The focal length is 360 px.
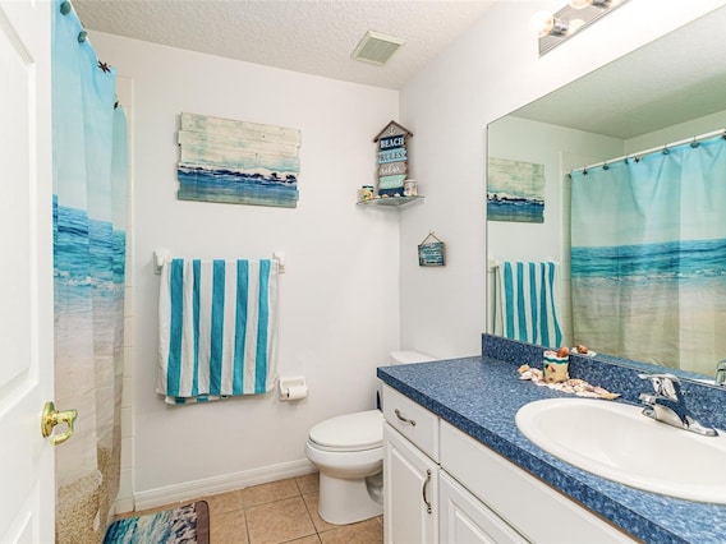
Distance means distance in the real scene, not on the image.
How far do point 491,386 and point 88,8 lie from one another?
232 centimetres

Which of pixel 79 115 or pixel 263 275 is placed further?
pixel 263 275

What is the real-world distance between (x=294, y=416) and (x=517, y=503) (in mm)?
1551

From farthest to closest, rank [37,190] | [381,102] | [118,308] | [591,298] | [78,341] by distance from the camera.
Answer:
[381,102] → [118,308] → [591,298] → [78,341] → [37,190]

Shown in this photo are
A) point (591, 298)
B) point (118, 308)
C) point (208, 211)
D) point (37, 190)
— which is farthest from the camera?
point (208, 211)

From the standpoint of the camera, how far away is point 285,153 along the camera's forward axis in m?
2.09

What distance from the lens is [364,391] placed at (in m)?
2.33

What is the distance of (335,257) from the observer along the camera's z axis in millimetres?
2244

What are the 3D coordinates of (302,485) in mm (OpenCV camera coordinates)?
(-353, 1230, 2054)

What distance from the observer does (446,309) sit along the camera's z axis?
1.98 metres

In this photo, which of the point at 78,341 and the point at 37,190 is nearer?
the point at 37,190

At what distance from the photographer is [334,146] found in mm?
2236

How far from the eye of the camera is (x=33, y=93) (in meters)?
0.65

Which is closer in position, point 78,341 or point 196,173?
point 78,341

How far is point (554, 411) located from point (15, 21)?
147 centimetres

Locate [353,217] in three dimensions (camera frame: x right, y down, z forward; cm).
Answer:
(-7, -35, 229)

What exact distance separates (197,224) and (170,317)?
20.3 inches

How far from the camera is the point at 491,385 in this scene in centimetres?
126

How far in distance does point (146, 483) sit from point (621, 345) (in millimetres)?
2238

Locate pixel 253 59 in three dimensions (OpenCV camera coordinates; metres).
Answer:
(-0.62, -1.19, 1.99)

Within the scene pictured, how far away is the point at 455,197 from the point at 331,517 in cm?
173

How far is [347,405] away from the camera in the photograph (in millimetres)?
2281

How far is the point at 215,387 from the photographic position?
1.91 meters
